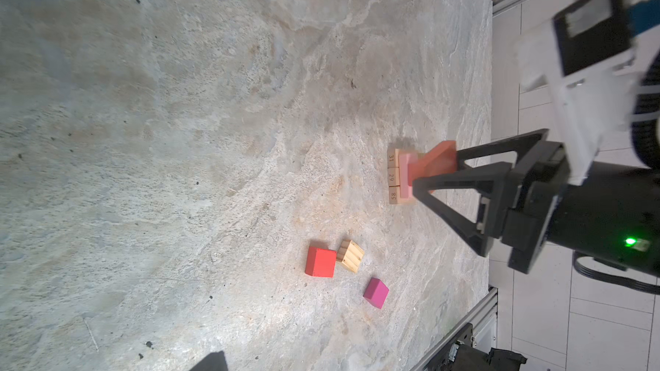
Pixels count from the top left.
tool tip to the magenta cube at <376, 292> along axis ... 21 cm
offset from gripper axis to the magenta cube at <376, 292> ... 5 cm right / 15 cm down
